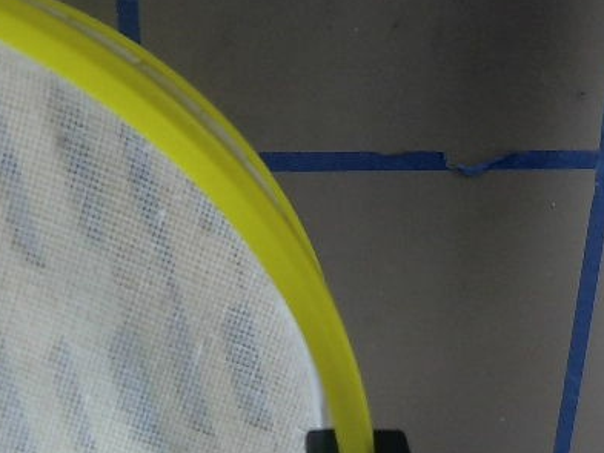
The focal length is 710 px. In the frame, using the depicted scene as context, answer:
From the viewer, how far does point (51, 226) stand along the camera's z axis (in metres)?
0.159

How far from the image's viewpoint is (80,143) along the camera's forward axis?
0.151 m

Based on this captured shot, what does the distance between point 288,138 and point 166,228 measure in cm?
19.6

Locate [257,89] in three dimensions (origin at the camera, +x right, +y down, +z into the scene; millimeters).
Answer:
(-21, -65, 338)

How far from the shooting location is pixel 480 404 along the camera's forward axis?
406 millimetres

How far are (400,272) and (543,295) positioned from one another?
8.1cm

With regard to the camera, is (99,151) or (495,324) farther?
(495,324)

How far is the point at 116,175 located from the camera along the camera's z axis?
0.153 metres

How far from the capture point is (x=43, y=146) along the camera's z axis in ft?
0.498

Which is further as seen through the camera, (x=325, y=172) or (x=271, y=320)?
(x=325, y=172)

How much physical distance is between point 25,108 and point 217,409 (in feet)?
0.268

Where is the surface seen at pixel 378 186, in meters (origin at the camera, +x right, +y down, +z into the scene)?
(0.039, -0.020, 0.358)

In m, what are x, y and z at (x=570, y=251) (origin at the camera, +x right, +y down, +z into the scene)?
(0.144, 0.013, 0.379)

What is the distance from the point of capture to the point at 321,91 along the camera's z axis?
34.0cm

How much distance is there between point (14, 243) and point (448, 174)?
24.4cm

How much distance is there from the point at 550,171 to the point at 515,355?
107 mm

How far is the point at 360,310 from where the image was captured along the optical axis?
381 mm

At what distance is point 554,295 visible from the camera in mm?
387

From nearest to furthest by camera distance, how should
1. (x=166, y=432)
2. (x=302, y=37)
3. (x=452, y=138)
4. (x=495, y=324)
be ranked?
1. (x=166, y=432)
2. (x=302, y=37)
3. (x=452, y=138)
4. (x=495, y=324)

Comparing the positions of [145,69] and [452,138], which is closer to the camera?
[145,69]

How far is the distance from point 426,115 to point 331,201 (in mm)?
64

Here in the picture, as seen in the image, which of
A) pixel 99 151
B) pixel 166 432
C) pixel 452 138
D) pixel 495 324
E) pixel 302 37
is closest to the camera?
pixel 99 151

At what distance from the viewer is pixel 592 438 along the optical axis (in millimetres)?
420
